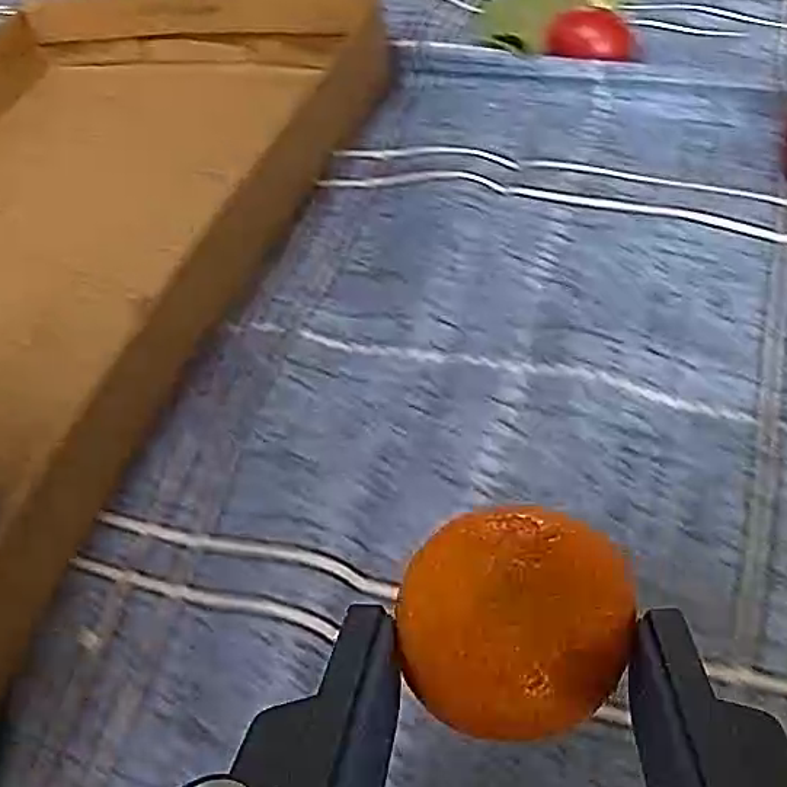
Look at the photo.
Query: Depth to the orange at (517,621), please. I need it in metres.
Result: 0.11 m.
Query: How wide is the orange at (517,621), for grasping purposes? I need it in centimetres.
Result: 3 cm.
